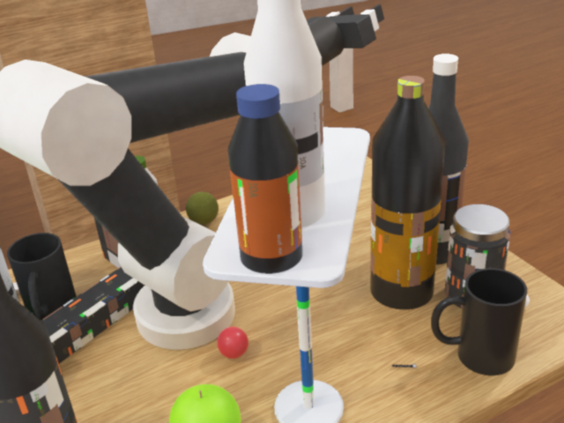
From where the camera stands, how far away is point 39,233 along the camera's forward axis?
959 millimetres

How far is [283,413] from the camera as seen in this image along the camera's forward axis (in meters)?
0.785

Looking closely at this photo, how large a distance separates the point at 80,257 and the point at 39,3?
97.6 centimetres

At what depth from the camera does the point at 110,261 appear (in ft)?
3.481

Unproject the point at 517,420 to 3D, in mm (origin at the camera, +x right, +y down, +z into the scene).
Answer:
(533, 474, 1569)

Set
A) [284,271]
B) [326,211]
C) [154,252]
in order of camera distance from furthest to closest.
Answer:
[154,252], [326,211], [284,271]

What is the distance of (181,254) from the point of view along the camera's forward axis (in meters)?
0.823

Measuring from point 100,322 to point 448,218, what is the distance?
50.0 cm

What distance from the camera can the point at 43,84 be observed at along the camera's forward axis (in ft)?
2.124

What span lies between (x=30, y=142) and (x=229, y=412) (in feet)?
1.120

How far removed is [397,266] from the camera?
897 millimetres

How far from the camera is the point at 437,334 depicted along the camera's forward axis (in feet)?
2.729

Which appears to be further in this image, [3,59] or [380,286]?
[3,59]

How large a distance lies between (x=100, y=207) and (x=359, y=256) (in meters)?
0.438

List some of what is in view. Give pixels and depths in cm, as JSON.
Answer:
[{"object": "bottle", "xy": [265, 183], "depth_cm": 49.0}, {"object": "ball", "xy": [233, 342], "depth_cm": 85.1}, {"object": "box", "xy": [91, 313], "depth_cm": 90.4}, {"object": "mug", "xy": [41, 274], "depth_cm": 91.5}]

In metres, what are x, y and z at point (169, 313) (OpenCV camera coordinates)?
(-0.146, 0.133, 0.895)

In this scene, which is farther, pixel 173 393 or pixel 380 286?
pixel 380 286

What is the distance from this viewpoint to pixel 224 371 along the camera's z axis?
857 millimetres
